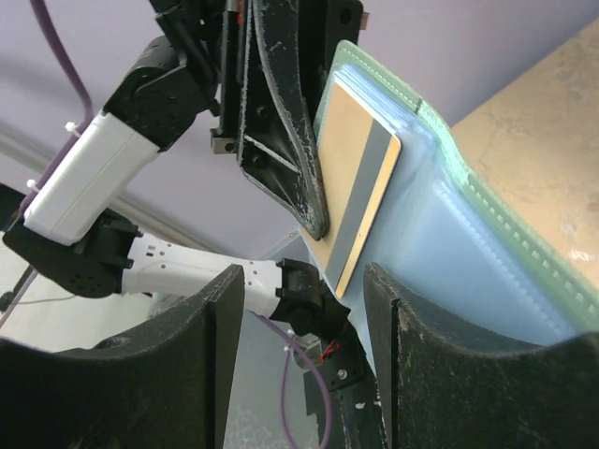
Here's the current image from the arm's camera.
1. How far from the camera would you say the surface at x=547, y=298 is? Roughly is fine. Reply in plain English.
Along the camera's viewing axis, the surface at x=547, y=298 is 93 millimetres out.
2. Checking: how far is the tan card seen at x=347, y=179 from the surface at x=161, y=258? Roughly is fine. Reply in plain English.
The tan card seen at x=347, y=179 and the surface at x=161, y=258 are 344 millimetres apart.
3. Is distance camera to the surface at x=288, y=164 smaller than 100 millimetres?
no
